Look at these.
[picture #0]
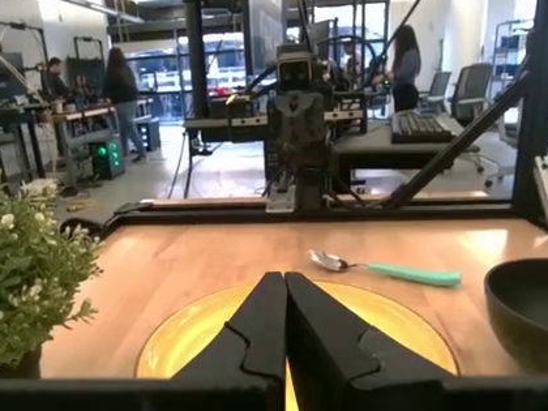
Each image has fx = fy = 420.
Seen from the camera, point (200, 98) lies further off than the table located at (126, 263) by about 61 centimeters.
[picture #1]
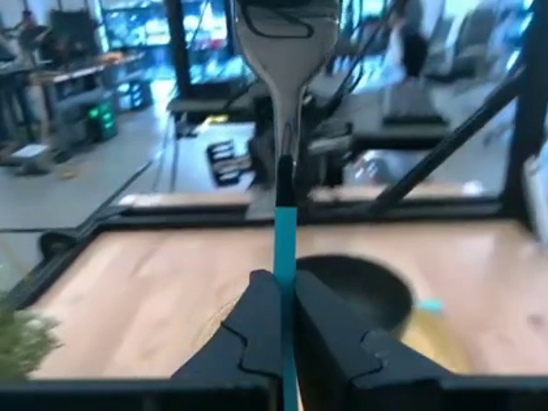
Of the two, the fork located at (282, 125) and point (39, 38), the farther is point (39, 38).
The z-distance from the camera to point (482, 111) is 65 centimeters.
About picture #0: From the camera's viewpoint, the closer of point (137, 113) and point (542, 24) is point (542, 24).
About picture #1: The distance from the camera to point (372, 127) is 105 centimeters.
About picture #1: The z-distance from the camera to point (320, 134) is 51 centimeters.
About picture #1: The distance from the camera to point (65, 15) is 432 centimeters.
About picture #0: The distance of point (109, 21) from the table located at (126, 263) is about 515 centimeters.
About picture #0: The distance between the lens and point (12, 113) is 386 centimeters.
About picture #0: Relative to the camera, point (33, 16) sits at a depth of 446 centimeters.
